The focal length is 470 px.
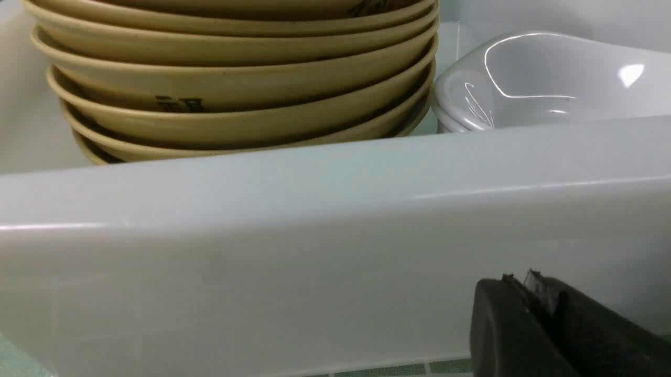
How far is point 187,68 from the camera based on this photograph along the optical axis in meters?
0.186

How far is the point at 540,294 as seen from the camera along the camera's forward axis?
0.105 m

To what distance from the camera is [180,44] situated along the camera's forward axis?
18.1cm

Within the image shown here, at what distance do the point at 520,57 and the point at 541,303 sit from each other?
24.5cm

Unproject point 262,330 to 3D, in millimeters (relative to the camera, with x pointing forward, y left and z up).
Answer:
(165, 26, -47)

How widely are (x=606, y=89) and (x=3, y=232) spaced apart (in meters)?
0.321

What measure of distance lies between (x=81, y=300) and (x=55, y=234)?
0.031 meters

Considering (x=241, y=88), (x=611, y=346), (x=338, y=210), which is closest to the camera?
(x=611, y=346)

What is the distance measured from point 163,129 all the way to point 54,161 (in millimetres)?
100

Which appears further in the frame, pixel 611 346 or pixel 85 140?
pixel 85 140

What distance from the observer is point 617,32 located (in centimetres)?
32.0

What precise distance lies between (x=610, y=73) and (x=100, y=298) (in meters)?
0.310

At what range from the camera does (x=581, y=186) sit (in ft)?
0.410

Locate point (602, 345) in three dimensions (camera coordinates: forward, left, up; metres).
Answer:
(0.087, -0.049, -0.028)

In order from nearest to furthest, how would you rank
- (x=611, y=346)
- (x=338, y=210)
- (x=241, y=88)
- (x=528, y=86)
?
(x=611, y=346) < (x=338, y=210) < (x=241, y=88) < (x=528, y=86)

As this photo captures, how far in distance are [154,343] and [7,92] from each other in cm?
15.7

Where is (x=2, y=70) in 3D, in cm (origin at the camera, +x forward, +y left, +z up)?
(23.1, 16.3, 6.1)

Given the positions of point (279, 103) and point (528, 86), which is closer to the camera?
point (279, 103)

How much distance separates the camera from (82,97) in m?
0.207

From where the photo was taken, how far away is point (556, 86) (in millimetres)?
306

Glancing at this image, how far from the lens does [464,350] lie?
0.642ft

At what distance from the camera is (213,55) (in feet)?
0.612

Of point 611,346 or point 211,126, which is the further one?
point 211,126
